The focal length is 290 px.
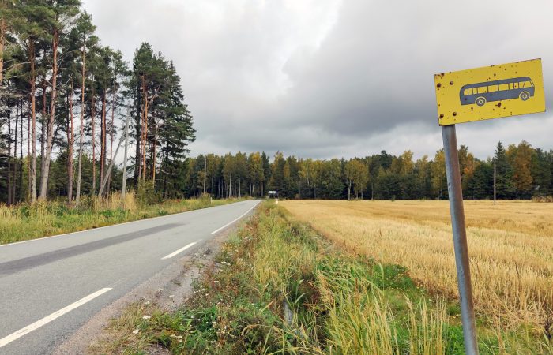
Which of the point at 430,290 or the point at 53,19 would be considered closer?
the point at 430,290

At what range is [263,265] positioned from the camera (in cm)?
520

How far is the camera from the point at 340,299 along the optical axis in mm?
3750

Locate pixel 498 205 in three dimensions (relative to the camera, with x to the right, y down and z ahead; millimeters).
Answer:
(31982, 4033, 41750)

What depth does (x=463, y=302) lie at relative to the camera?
2121 millimetres

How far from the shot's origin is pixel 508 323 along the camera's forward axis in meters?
3.36

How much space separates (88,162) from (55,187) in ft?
26.7

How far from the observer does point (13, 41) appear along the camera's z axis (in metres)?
19.8

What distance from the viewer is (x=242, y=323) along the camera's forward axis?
3.19m

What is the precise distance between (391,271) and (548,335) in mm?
2486

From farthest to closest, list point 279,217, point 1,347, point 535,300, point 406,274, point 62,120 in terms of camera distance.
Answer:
point 62,120
point 279,217
point 406,274
point 535,300
point 1,347

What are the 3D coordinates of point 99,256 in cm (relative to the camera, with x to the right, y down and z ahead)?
(-406, 182, 667)

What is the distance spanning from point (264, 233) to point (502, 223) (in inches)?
549

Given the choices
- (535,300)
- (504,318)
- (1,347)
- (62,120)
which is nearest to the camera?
(1,347)

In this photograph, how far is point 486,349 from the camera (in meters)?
2.88

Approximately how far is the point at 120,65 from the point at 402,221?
30.4 meters

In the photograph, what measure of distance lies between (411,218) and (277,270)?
17730 mm

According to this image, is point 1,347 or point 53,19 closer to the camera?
point 1,347

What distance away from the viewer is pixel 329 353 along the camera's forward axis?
2545 millimetres

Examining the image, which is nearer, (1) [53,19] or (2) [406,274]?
(2) [406,274]

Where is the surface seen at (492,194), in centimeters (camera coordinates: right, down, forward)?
(5396, 424, 7250)

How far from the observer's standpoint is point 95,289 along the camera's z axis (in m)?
4.38

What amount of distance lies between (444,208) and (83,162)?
6680 centimetres
